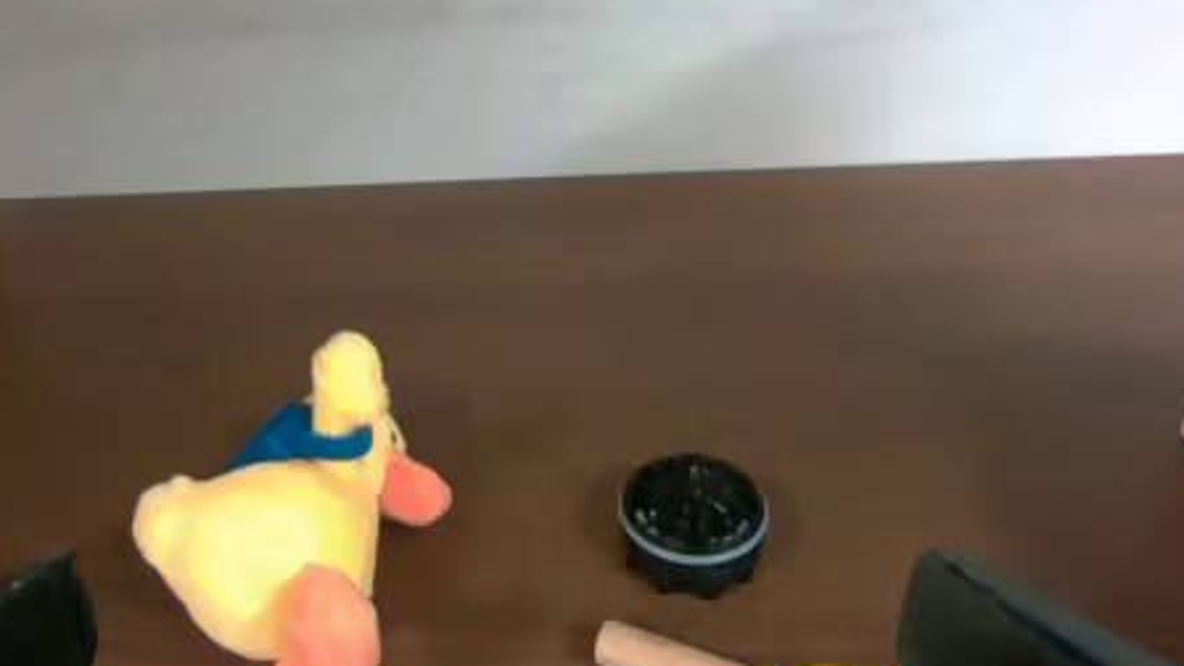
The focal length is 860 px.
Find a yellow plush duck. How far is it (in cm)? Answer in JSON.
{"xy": [255, 540], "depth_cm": 26.6}
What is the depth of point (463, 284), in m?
0.51
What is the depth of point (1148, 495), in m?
0.32
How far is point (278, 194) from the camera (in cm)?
66.1
